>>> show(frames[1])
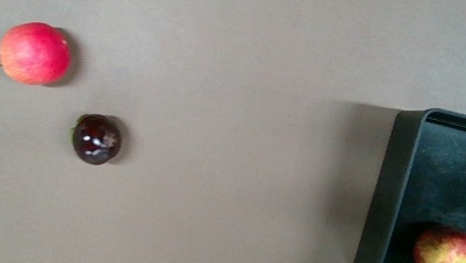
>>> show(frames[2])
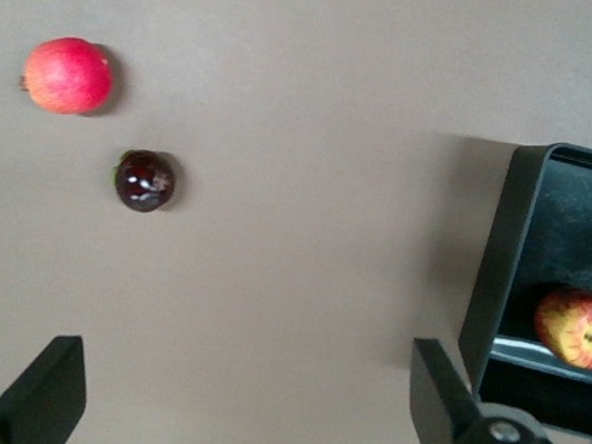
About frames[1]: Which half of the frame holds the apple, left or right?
Right

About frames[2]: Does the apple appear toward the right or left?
Right

